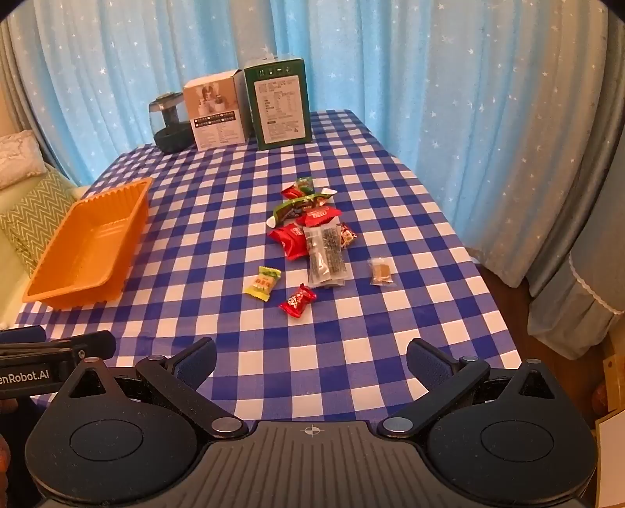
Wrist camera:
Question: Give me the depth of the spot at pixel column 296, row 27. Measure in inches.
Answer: 26.8 in

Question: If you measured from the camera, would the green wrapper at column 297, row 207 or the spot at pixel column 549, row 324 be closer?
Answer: the green wrapper at column 297, row 207

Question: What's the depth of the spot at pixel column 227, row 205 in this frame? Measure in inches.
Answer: 19.4 in

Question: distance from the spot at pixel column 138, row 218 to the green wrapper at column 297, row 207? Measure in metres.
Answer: 0.279 m

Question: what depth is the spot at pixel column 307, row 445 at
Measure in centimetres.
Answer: 5.1 cm

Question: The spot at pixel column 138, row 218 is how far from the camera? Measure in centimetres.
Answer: 43.9 cm

